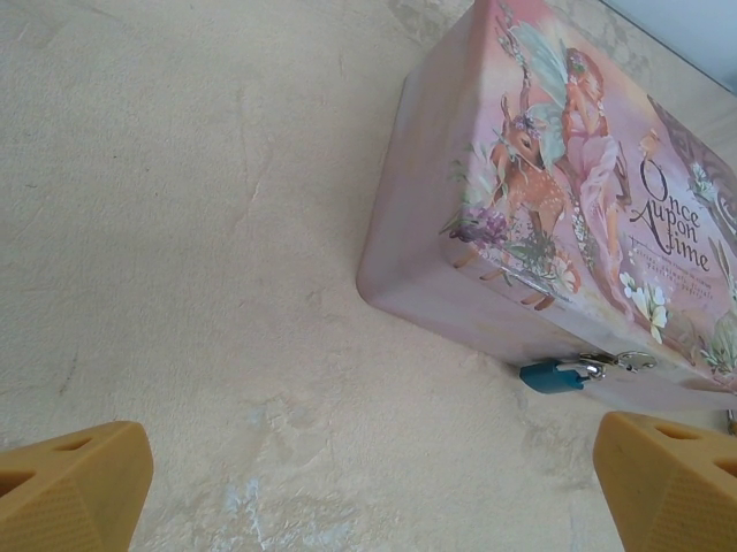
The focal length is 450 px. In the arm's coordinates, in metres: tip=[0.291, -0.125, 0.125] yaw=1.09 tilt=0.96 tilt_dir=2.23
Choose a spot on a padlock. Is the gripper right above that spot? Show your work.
Padlock: pixel (553, 376)
Where the gripper would land: (231, 447)
Error right in the picture: about 0.162 m
Error up in the picture: about 0.038 m
Picture right, in the arm's axes = (cos(yaw), sin(yaw)) = (cos(1.09), sin(1.09)) = (0.462, 0.887)
Picture up, in the arm's axes = (-sin(yaw), cos(yaw)) = (-0.887, 0.462)
Move = error right * picture right + error up * picture up = 0.162 * (0.462, 0.887) + 0.038 * (-0.887, 0.462) = (0.041, 0.161) m
Target = tip + move = (0.291, -0.125) + (0.041, 0.161) = (0.332, 0.036) m
Distance to move = sqrt(0.041^2 + 0.161^2) = 0.166 m
Lined up (within 0.02 m)? 0.166 >= 0.02, so no
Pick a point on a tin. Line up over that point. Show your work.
Tin: pixel (541, 196)
Where the gripper would land: (231, 447)
Error right in the picture: about 0.101 m
Error up in the picture: about 0.103 m
Picture right, in the arm's axes = (cos(yaw), sin(yaw)) = (cos(1.09), sin(1.09)) = (0.462, 0.887)
Picture up, in the arm's axes = (-sin(yaw), cos(yaw)) = (-0.887, 0.462)
Move = error right * picture right + error up * picture up = 0.101 * (0.462, 0.887) + 0.103 * (-0.887, 0.462) = (-0.045, 0.137) m
Target = tip + move = (0.291, -0.125) + (-0.045, 0.137) = (0.246, 0.012) m
Distance to move = sqrt((-0.045)^2 + 0.137^2) = 0.144 m
Lined up already (within 0.02 m)? 0.144 >= 0.02, so no
